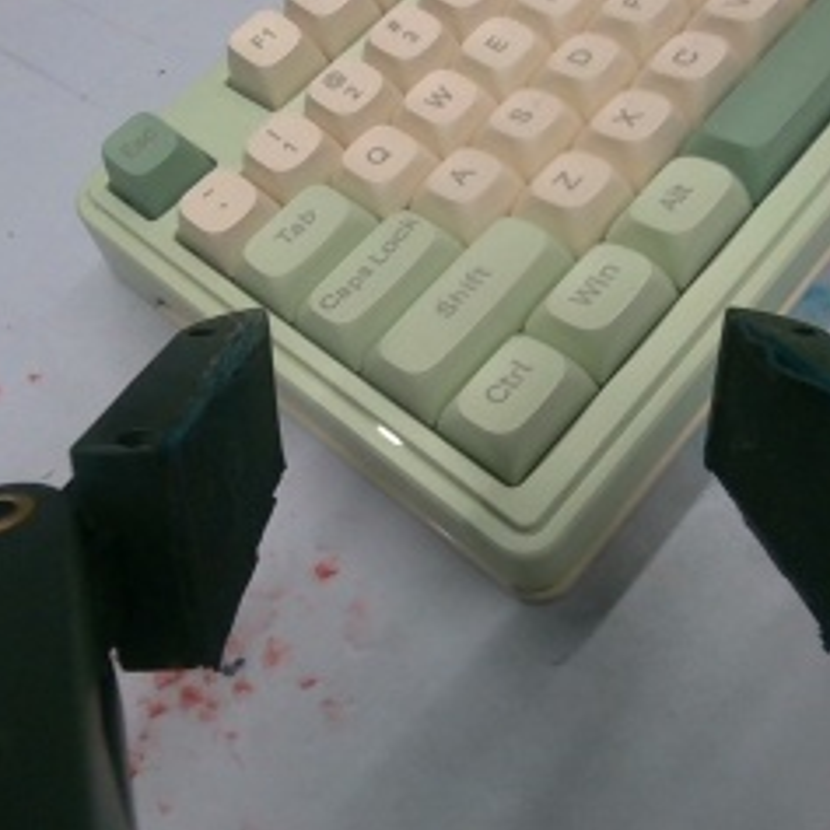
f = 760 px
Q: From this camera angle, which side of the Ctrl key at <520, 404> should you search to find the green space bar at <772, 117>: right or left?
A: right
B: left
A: A
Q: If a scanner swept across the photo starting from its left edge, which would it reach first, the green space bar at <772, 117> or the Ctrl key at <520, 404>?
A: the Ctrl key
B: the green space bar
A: A
